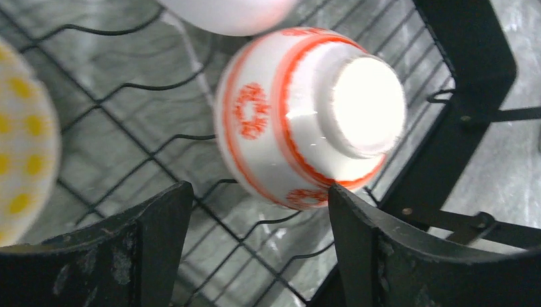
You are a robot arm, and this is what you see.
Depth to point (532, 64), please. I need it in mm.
379 millimetres
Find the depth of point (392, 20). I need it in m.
0.262 metres
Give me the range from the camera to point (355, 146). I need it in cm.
12.9 centimetres
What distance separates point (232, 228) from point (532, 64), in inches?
17.7 inches
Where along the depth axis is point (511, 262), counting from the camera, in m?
0.040 metres
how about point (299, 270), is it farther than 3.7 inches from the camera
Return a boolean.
True
